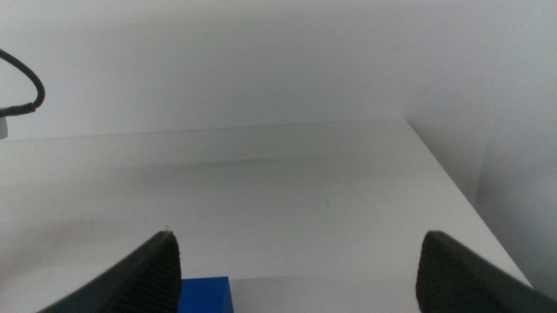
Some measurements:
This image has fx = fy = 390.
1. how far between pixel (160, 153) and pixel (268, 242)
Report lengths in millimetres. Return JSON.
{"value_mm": 265}
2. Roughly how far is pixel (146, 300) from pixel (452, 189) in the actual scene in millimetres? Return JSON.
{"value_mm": 427}
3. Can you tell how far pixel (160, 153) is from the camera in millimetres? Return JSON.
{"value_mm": 578}
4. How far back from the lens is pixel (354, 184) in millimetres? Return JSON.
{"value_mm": 470}
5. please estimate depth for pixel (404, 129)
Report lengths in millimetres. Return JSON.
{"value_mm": 604}
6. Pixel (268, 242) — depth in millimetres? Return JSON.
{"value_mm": 386}
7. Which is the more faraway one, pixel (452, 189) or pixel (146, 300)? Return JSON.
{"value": "pixel (452, 189)"}
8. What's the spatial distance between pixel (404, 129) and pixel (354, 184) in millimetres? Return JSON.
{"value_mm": 186}
